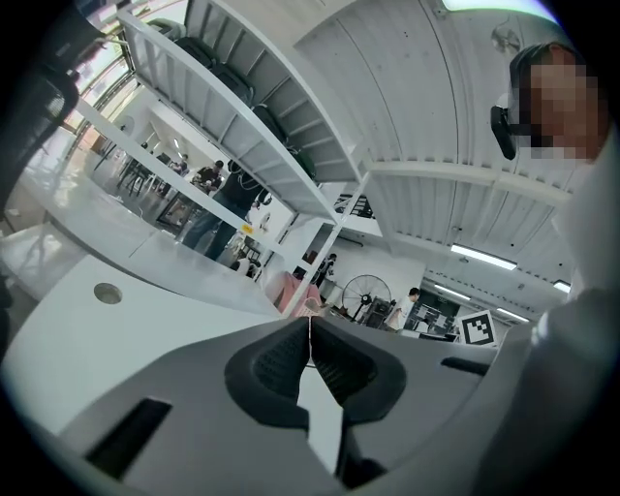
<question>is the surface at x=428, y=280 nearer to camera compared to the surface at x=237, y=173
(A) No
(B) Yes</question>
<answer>A</answer>
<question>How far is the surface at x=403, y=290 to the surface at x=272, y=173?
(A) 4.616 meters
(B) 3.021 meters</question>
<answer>A</answer>
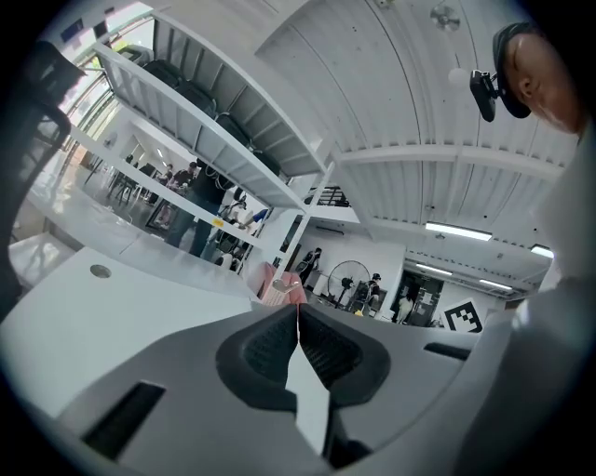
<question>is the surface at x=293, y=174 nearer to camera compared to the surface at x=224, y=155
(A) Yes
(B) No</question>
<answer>B</answer>
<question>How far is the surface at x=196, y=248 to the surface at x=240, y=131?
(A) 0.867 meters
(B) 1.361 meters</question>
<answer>B</answer>
